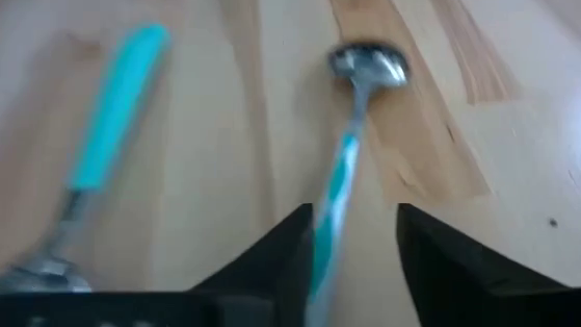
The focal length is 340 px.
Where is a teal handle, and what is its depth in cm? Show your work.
Location: (132, 68)
Edge pixels: (97, 98), (136, 116)
Size in pixels = sqrt((136 - 97)**2 + (116 - 98)**2) = 43 px
True size ~ 2.1 cm
Depth = focal length * true size / size in pixels = 340 * 2.1 / 43 = 16.6 cm
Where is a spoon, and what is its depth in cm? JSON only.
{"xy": [370, 63], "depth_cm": 16.5}
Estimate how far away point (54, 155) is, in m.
0.15
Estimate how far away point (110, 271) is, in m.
0.12
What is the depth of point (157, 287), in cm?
11.3
